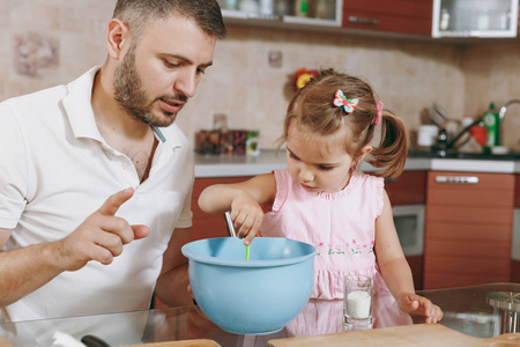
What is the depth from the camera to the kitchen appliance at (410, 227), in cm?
322.9
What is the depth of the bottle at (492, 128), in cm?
374.0
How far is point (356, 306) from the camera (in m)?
0.974
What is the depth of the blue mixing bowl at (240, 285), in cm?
86.3
